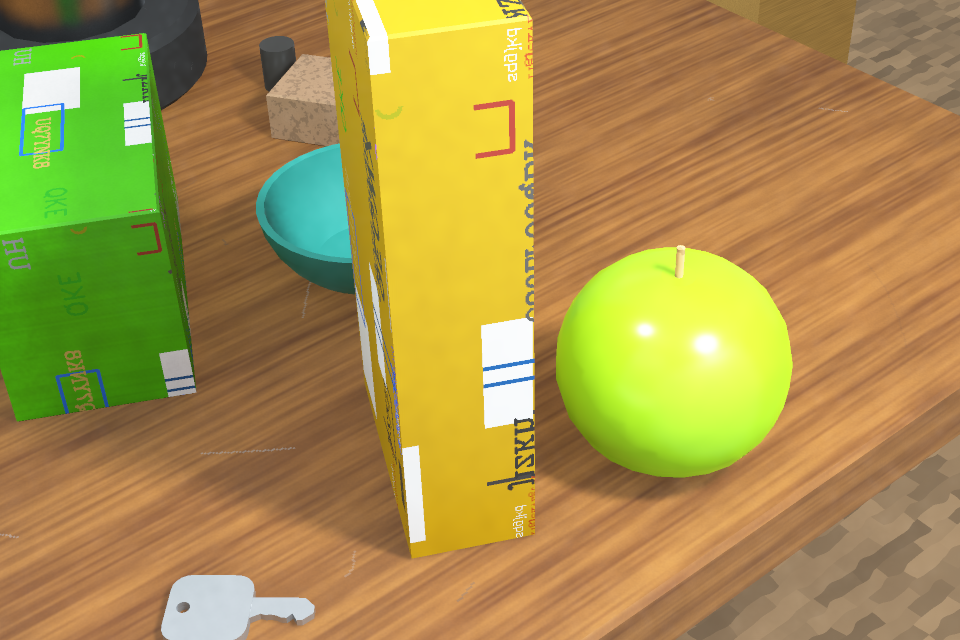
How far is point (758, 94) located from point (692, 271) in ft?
0.783

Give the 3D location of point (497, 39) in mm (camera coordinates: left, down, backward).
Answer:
(-4, -64, -323)

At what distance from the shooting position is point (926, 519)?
1380mm

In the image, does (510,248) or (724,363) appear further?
(724,363)

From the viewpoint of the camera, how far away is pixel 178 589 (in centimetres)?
41.1

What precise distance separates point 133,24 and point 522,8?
1.143 feet

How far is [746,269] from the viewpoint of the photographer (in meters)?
0.530

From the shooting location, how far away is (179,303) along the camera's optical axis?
46.6 centimetres

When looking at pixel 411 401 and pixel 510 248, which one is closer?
pixel 510 248

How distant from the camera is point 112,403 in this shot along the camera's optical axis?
0.478 metres

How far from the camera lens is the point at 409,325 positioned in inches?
14.45

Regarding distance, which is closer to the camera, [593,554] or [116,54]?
[593,554]

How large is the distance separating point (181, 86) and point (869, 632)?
890 millimetres

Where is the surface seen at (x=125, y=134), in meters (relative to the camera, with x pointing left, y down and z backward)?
(0.118, -0.062, -0.472)

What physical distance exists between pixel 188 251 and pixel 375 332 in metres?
0.162

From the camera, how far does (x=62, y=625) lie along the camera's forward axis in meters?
0.406

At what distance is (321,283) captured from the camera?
1.660ft

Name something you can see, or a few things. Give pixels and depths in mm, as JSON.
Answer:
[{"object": "cap", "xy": [276, 58], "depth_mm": 633}, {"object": "key", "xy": [225, 608], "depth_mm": 405}]
